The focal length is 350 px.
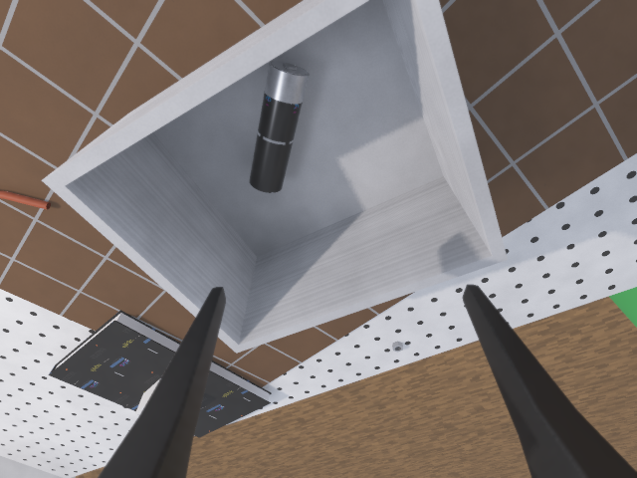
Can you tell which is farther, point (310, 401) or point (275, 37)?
point (310, 401)

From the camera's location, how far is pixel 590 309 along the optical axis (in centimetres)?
149.1

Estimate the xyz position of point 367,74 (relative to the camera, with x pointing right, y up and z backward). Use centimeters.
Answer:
(2.7, 9.0, -19.3)

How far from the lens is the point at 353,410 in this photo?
200.9 centimetres

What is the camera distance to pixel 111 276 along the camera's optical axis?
289mm

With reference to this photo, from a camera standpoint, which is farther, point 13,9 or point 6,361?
point 6,361

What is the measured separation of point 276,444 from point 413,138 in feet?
8.21

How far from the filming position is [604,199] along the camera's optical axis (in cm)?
25.0

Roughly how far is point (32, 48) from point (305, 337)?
0.28 metres

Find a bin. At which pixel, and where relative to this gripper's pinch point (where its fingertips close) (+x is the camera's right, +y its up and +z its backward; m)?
(340,180), offset (0.005, 0.057, -0.108)

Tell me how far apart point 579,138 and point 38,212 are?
0.37 m

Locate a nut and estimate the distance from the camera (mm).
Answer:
[397, 347], 352 mm

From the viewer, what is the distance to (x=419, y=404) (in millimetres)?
1971

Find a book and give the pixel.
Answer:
(142, 362)

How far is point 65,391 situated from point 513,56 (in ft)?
1.72

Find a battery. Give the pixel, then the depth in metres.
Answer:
(277, 124), 0.189 metres

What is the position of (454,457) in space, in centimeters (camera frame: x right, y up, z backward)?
(92.8, -149.2, -240.6)

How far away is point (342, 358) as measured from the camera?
0.36 metres

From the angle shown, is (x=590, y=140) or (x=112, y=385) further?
(x=112, y=385)

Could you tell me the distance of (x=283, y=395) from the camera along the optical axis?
1.343 feet

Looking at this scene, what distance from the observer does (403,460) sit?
7.981 feet
